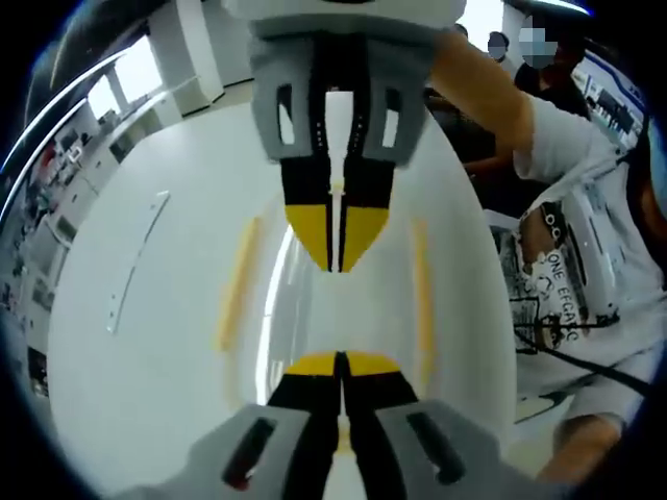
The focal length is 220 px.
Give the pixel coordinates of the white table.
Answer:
(156, 333)

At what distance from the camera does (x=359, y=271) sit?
0.757 ft

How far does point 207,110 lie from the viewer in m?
2.585

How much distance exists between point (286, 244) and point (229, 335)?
0.124m

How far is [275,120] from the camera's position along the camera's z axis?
0.250ft

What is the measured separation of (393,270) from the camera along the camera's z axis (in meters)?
0.229

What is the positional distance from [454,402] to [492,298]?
12.2 cm

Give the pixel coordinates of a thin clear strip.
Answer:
[136,261]

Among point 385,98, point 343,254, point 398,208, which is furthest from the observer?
point 398,208

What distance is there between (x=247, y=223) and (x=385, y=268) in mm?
186

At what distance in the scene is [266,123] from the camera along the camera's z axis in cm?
7.7

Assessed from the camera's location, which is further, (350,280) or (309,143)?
(350,280)

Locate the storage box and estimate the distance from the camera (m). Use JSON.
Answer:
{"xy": [334, 314], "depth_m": 0.209}

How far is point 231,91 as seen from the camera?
3.080 m

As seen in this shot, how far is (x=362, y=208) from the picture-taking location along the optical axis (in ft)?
0.314

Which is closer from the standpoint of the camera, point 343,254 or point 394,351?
point 343,254

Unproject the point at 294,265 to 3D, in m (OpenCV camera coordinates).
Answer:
(-0.048, 0.018, 0.239)

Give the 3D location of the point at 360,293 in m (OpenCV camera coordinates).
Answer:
(0.023, 0.045, 0.218)

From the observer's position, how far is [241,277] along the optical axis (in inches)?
9.24

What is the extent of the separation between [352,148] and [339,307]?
0.162m
